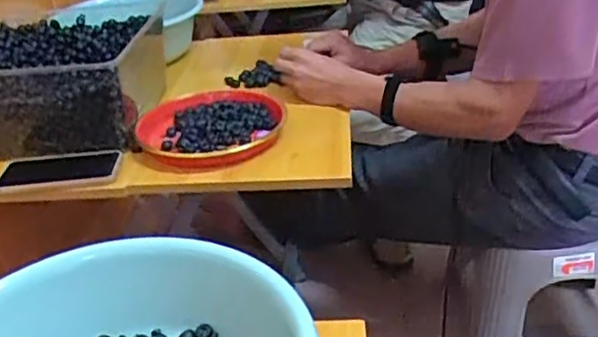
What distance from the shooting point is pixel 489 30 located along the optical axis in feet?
2.74

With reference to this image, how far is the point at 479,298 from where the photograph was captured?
1159 millimetres

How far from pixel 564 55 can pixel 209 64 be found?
0.76m

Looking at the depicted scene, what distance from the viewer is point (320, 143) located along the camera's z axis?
1.06 m

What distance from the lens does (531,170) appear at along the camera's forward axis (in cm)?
93.9

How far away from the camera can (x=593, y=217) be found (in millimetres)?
971

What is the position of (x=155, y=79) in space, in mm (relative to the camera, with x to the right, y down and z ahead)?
(-251, -156, 1125)

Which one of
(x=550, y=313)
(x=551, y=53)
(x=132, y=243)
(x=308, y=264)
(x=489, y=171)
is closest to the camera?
(x=132, y=243)

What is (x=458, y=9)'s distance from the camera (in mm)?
1640

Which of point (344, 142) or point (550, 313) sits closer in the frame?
point (344, 142)

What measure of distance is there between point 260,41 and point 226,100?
0.37 meters

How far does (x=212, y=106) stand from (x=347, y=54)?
0.26m

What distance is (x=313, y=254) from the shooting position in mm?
1395

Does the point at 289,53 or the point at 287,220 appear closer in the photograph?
the point at 289,53

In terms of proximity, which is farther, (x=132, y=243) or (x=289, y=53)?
(x=289, y=53)

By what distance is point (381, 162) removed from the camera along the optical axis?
1118 millimetres

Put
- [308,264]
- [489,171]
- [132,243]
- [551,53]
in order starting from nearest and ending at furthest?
[132,243]
[551,53]
[489,171]
[308,264]

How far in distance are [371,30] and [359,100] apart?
0.65 meters

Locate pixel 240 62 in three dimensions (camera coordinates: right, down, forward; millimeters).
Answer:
(-126, -228, 1389)

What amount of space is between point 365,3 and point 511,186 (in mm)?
892

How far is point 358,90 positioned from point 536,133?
0.847ft

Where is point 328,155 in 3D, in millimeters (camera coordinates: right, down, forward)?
(48, -21, 1070)

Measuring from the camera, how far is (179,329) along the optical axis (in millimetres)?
576
